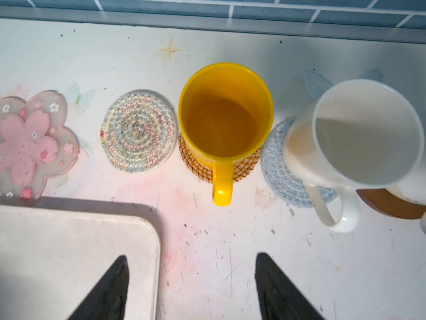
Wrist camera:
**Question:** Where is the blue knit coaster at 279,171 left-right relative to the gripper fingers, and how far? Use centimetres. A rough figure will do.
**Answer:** Right: 12 centimetres

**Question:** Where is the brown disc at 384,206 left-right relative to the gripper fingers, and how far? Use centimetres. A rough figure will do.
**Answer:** Right: 23 centimetres

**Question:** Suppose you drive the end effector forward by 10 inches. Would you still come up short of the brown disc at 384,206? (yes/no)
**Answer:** No

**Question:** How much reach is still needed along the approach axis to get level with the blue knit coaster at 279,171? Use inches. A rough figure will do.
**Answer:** Approximately 6 inches

